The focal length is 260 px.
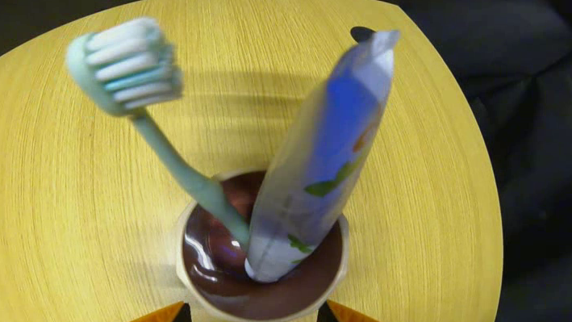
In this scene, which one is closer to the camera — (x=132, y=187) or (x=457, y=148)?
(x=132, y=187)

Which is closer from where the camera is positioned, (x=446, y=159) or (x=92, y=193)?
(x=92, y=193)

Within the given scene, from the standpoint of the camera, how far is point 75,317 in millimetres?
149

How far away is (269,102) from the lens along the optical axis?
0.842 feet

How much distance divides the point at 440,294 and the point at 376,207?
16.3 cm

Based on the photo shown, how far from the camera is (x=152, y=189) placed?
0.203 metres

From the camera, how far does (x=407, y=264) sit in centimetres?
22.7

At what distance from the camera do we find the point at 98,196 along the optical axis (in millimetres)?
190

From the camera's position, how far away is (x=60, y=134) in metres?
0.196

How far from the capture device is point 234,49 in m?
0.264

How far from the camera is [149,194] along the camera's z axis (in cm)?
20.2

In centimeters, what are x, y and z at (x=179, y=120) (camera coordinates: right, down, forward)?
(-10.1, -4.8, 23.3)

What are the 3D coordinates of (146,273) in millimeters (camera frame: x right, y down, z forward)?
(-124, 109, 183)

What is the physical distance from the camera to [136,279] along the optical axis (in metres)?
0.180

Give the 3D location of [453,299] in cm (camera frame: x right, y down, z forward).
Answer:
(22.5, 18.5, 23.6)

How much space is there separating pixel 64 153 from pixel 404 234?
0.360 metres

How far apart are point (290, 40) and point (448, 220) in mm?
299

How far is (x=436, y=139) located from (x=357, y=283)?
0.685 ft

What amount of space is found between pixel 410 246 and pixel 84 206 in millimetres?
326

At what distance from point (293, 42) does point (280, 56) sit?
3.3 cm
